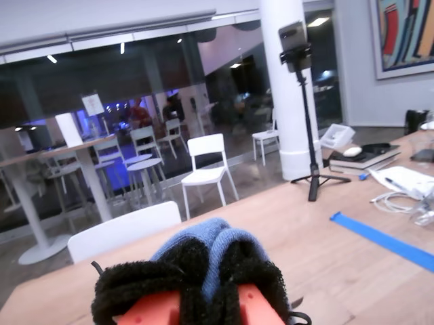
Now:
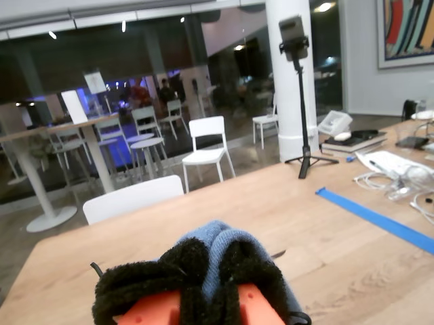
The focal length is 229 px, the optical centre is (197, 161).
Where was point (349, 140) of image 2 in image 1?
[360, 155]
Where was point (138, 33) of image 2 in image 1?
[136, 54]
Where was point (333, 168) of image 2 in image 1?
[346, 188]
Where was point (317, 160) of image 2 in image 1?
[327, 179]
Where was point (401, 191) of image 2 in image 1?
[429, 215]
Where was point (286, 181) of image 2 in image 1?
[295, 204]
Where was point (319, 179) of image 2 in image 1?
[331, 202]
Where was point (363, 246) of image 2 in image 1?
[397, 289]
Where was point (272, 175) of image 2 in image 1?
[278, 197]
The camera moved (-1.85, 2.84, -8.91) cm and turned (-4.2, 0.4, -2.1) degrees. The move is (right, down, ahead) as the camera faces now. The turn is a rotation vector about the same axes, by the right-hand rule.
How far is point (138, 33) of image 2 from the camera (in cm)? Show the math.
In image 1: (136, 54)
Lens distortion: small
With the camera's turn undone = (136, 54) rotated by (4.2, -0.4, 2.1) degrees = (136, 30)
Disparity in y = 30 - 33 = -3 px, too small to triangulate
Depth ~ 346.7 cm
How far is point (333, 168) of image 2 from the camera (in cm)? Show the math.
In image 1: (346, 188)
Lens distortion: small
With the camera's turn undone = (346, 188) rotated by (4.2, -0.4, 2.1) degrees = (342, 176)
Disparity in x = 342 - 333 = 9 px, too small to triangulate
Depth ~ 98.2 cm
